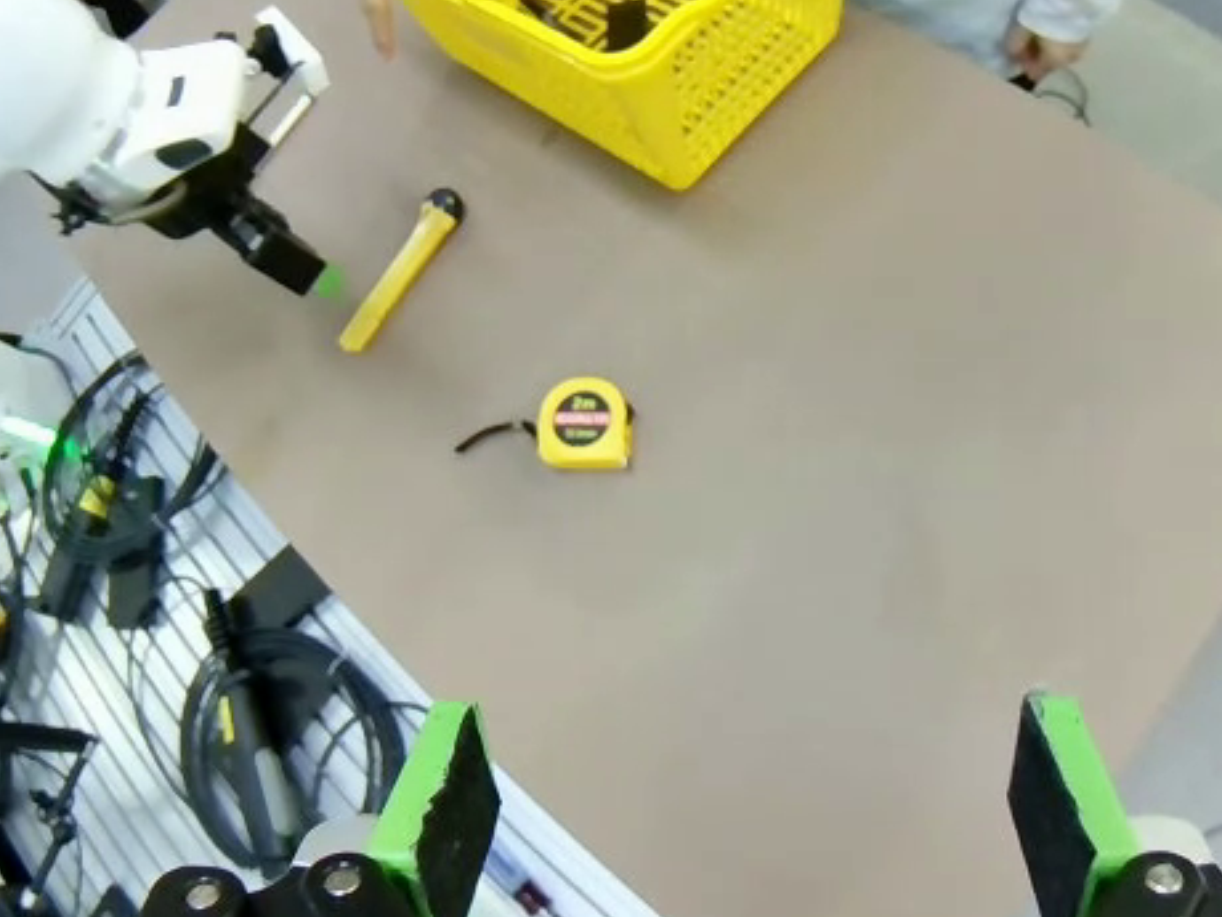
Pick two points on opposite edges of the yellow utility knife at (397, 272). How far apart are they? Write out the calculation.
Physical size ≈ 14.4 cm
Opposite edges: (341, 347), (456, 194)
Size in pixels = √((456 − 341)² + (347 − 194)²) = 191 px
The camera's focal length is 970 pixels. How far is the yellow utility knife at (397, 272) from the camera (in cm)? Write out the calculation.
Distance = focal length × physical size / size in pixels = 970 × 14.4 / 191 = 73.1 cm
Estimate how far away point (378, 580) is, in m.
0.619
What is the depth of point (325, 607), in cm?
77.0
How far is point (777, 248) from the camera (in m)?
0.658
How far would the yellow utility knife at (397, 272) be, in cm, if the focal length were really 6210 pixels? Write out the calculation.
Distance = focal length × physical size / size in pixels = 6210 × 14.4 / 191 = 468.2 cm
